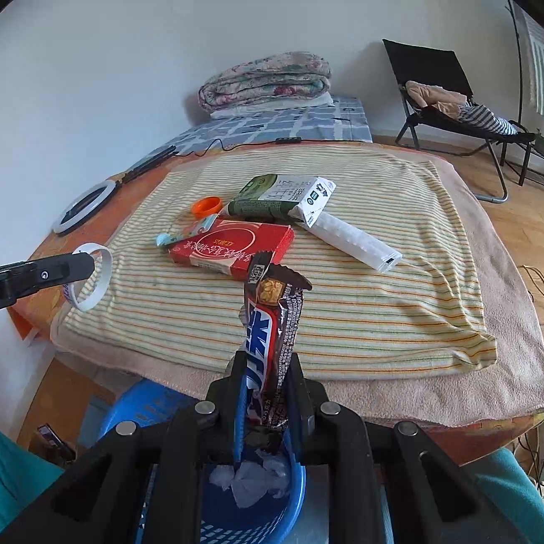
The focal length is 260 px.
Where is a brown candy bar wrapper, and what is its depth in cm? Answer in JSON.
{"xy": [273, 289], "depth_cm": 10.1}
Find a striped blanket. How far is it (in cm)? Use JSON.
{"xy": [412, 320], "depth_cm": 21.1}
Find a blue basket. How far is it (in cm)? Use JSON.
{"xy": [147, 403], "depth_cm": 29.9}
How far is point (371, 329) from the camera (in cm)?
21.4
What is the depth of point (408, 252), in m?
0.262
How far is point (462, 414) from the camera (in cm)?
14.7
